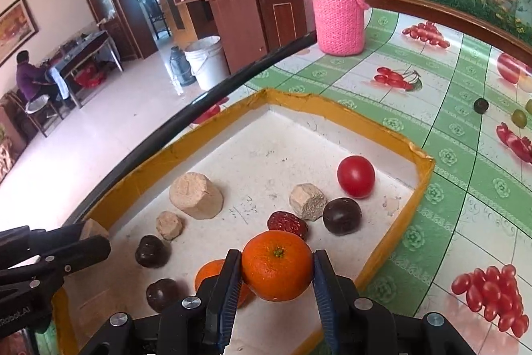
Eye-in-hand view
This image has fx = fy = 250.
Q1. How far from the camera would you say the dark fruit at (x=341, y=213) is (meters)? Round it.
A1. 0.16 m

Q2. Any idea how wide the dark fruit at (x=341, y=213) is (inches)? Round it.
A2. 1 in

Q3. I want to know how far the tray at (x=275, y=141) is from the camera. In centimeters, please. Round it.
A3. 24 cm

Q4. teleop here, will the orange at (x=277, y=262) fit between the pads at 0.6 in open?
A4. no

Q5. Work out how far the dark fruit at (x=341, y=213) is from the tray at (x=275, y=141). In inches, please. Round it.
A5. 4 in

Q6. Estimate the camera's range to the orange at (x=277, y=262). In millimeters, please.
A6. 103 mm

